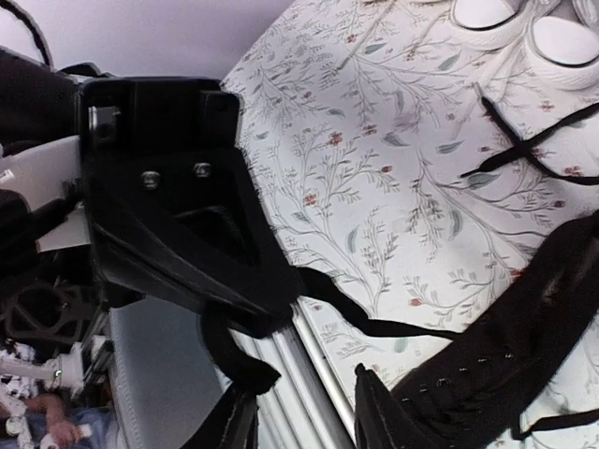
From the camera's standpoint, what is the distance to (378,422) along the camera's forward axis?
67mm

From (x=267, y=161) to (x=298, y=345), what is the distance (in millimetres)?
243

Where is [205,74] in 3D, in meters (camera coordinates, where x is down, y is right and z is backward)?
(-0.331, -0.214, -0.639)

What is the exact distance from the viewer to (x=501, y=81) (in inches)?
9.49

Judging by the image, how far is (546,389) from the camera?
0.165m

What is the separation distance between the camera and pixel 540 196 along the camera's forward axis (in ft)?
0.672

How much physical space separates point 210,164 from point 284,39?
473mm

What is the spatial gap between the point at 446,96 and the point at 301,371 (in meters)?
0.319

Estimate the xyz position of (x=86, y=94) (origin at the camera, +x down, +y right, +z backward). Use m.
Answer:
(-0.046, -0.078, -0.091)

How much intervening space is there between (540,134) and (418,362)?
0.220 m

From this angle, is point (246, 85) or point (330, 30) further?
point (246, 85)

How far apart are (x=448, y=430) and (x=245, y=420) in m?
0.167

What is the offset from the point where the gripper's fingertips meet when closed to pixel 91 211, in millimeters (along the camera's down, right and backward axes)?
(-56, -76, -4)

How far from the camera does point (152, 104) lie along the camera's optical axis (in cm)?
11.2

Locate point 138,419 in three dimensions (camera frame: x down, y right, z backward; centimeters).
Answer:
(40.6, -33.4, -51.2)

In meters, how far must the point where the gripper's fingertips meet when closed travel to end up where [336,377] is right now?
0.216

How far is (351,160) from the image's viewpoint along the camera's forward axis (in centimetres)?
33.8

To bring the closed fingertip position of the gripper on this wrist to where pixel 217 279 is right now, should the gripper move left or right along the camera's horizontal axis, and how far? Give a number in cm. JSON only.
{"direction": "left", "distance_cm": 2.5}

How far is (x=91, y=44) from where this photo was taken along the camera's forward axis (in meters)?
0.477

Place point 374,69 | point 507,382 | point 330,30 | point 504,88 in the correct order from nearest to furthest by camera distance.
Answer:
1. point 507,382
2. point 504,88
3. point 374,69
4. point 330,30

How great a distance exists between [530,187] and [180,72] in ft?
2.206

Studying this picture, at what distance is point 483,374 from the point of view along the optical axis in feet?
0.517

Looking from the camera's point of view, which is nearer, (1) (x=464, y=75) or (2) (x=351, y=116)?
(1) (x=464, y=75)

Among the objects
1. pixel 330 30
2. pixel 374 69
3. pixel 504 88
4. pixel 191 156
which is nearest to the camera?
pixel 191 156

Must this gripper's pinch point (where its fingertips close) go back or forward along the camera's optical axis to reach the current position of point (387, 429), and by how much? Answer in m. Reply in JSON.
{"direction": "back", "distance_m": 0.033}

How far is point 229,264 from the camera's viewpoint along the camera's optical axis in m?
0.092

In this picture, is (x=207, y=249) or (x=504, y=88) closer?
(x=207, y=249)
